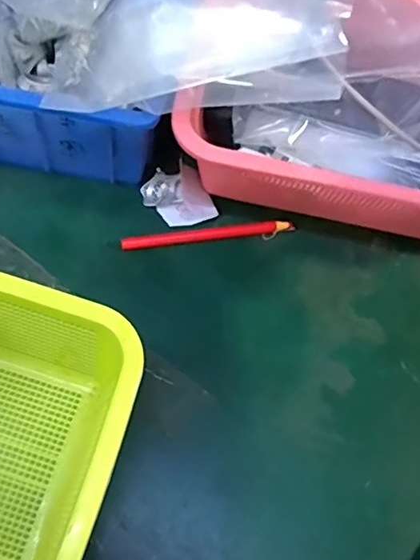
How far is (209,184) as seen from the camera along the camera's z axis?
44.9 centimetres

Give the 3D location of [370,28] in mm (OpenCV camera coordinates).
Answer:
(122, -193, 455)

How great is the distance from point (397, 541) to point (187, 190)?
304mm

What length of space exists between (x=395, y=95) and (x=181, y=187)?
0.17 meters

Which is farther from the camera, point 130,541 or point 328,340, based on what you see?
point 328,340

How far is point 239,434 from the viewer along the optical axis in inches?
14.41

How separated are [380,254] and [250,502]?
230 mm

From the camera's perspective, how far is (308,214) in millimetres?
459

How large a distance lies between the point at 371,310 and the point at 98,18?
31.6cm

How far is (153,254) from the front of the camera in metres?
0.43

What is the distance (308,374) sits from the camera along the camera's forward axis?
39.6 centimetres

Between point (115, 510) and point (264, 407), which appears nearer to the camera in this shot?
point (115, 510)

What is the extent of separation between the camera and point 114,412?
28.2 cm

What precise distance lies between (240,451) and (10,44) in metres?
0.38

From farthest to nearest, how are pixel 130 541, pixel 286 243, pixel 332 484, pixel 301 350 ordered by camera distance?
pixel 286 243
pixel 301 350
pixel 332 484
pixel 130 541

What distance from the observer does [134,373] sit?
11.65 inches

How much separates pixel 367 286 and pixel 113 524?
0.27 m

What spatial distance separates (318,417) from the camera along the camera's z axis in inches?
14.87

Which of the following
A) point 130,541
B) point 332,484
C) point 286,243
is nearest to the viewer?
point 130,541

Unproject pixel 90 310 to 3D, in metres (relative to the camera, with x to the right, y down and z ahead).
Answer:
(-0.072, 0.019, 0.310)

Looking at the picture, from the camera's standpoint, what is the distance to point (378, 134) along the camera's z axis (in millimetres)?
457

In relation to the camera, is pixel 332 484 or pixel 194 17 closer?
pixel 332 484

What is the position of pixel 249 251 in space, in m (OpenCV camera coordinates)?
(0.031, -0.022, 0.443)
